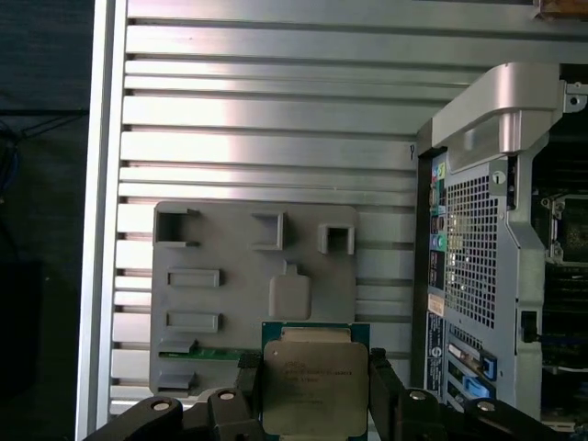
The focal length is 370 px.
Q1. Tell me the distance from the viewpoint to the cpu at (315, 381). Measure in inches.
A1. Roughly 5.8 inches

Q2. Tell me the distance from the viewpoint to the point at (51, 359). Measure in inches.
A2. Roughly 48.5 inches

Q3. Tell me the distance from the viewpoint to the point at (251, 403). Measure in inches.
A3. Roughly 4.7 inches

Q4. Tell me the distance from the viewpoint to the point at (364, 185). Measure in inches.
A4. Roughly 15.7 inches

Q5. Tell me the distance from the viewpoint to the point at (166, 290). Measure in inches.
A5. Roughly 15.3 inches

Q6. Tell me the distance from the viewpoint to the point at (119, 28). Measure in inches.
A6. Roughly 15.9 inches

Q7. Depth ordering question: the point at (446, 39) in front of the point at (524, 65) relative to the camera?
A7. No

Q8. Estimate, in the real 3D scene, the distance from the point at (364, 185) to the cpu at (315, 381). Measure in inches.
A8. Roughly 11.1 inches

